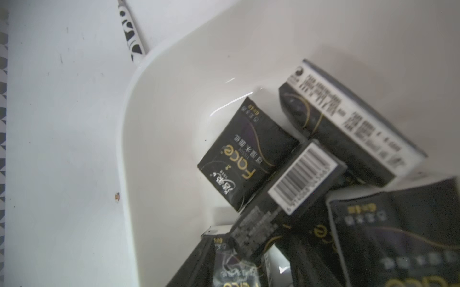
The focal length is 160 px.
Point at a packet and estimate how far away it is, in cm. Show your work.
Pixel: (241, 158)
Edge pixels: (215, 187), (272, 120)
Size in the image = sqrt((272 - 215)^2 + (187 - 120)^2) = 88 px
Physical size: about 5.7 cm
Distance = focal length * physical size / size in the image = 160 * 5.7 / 88 = 10.4 cm
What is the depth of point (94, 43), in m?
0.210
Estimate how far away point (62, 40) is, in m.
0.235
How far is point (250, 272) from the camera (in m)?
0.096
